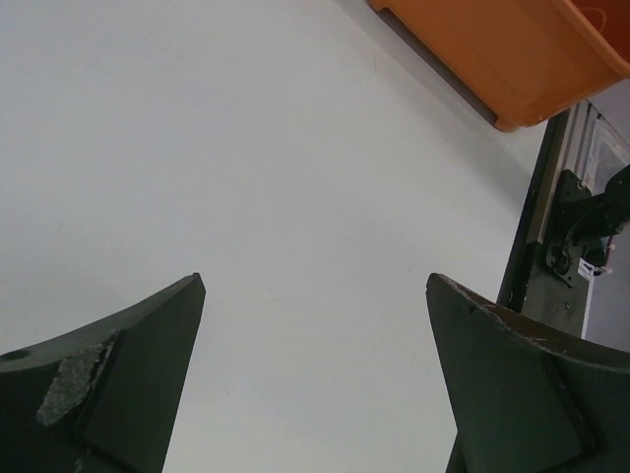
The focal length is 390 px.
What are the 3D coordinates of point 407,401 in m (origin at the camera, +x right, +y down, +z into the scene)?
(0.093, 0.169, 0.400)

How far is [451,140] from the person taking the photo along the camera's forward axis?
0.54 meters

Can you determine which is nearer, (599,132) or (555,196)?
(555,196)

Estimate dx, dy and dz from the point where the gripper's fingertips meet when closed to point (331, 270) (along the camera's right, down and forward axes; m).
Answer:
(0.015, 0.014, 0.250)

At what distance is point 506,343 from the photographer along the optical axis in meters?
0.09

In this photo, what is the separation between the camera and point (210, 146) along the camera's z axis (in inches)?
14.73

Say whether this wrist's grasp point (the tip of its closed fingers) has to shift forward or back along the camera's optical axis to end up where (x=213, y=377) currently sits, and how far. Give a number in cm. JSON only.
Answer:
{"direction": "forward", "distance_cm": 17.3}

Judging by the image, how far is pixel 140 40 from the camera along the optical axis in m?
0.37

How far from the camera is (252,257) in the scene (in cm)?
36.5

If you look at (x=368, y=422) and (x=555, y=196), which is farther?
(x=555, y=196)

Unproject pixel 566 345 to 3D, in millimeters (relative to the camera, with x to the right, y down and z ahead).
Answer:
(53, 23, 82)

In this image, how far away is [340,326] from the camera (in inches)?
15.23

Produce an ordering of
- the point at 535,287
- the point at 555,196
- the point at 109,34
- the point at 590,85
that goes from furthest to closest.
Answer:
the point at 555,196 → the point at 535,287 → the point at 590,85 → the point at 109,34

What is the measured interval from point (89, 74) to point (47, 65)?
0.100ft

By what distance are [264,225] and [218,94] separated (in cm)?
14.4

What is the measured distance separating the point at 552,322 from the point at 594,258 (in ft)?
0.54

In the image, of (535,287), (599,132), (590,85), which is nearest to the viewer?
(590,85)

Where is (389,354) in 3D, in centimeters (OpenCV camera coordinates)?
(7.5, 12.1, 40.4)

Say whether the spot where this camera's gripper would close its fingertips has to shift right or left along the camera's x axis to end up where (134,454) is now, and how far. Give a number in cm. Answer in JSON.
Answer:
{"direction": "left", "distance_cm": 4.4}

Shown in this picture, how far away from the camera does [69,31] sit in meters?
0.34

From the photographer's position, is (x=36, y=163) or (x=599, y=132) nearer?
(x=36, y=163)

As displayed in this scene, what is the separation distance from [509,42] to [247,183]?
1.235 ft

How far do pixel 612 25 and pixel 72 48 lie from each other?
73.9 centimetres

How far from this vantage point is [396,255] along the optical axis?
44.1cm

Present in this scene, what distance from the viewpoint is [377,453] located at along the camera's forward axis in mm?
370

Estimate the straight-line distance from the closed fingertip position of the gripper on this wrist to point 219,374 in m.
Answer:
0.22

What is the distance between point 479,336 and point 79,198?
0.32 m
